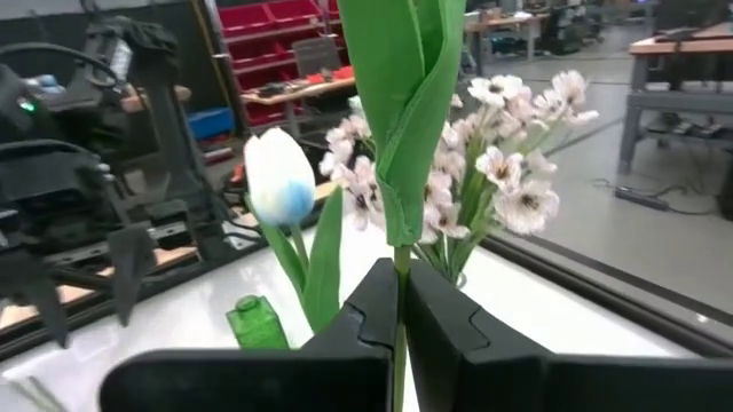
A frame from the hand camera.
From where this photo was taken, how far away is the point at column 47, row 78 in m? Number only. -> 2.699
Which one's nearer, the point at column 637, row 104 or the point at column 194, row 327? -> point at column 194, row 327
Please tell me the depth of the point at column 469, row 307 as seen from the camera. Answer in m. Number only. -> 0.074
Straight-line distance, the point at column 143, row 166 to the point at column 194, row 327 in m? Number only. -> 2.924
